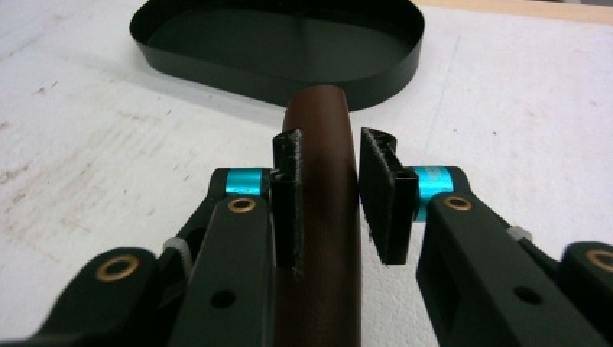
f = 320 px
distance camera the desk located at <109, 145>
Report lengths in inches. Roughly 10.0 in
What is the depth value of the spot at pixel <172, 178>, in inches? Roughly 8.8 in
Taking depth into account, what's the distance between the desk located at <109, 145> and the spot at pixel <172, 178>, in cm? Roughly 7.6 cm
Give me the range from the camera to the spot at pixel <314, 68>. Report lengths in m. Roughly 0.283 m
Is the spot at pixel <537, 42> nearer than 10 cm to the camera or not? No
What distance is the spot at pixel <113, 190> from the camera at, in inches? Roughly 8.8 in
